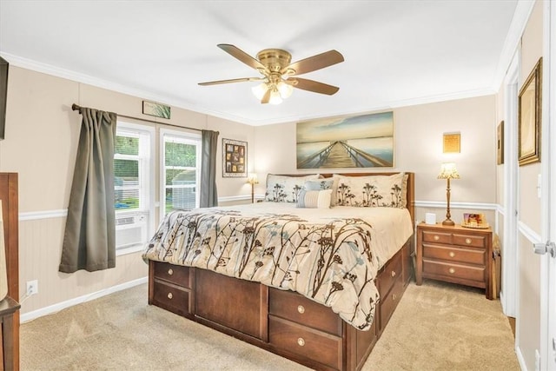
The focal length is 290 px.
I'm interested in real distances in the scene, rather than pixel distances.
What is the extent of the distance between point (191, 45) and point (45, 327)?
9.03 ft

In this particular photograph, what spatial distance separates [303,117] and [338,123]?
2.17 feet

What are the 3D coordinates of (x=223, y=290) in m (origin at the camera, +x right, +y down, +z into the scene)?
(-0.46, 0.88, 2.41)

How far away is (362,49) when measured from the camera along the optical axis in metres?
2.49

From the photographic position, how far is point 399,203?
3.59m

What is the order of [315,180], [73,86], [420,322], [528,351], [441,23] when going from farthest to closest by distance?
[315,180] > [73,86] > [420,322] > [441,23] > [528,351]

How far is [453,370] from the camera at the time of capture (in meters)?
1.90

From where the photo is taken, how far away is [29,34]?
2244 millimetres

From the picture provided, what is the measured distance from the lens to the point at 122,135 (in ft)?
11.5

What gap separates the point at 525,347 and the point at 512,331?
641 millimetres

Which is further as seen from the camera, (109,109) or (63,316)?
(109,109)

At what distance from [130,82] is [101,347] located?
2.69 meters

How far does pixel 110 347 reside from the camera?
2186mm

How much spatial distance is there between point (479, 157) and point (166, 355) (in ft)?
13.1

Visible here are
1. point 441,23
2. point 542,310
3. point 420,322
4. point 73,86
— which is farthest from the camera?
point 73,86

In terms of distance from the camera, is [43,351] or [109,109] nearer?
[43,351]

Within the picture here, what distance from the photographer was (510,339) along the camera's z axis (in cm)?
226

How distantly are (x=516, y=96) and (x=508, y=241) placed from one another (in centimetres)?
131

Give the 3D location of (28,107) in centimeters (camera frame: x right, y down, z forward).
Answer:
(-236, -74, 271)

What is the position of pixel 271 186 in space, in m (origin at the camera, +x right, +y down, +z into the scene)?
(-0.10, 0.01, 4.49)

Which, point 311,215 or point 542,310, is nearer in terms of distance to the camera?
point 542,310

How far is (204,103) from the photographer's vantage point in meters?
4.21

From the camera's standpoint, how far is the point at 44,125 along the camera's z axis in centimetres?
281
